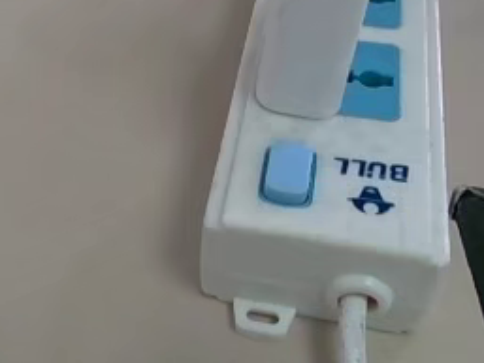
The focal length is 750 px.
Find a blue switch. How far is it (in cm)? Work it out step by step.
Position in the image: (289, 172)
Edges: (262, 170), (313, 176)
Span in pixels = √((313 − 262)² + (176 − 170)²) = 51 px
Actual span ≈ 1.2 cm
Distance from the camera = focal length × actual span / span in pixels = 750 × 1.2 / 51 = 17.6 cm
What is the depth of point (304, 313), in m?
0.184
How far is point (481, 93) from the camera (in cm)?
23.7
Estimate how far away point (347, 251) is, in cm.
16.9
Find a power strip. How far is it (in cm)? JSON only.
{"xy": [326, 207], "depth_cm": 17.4}
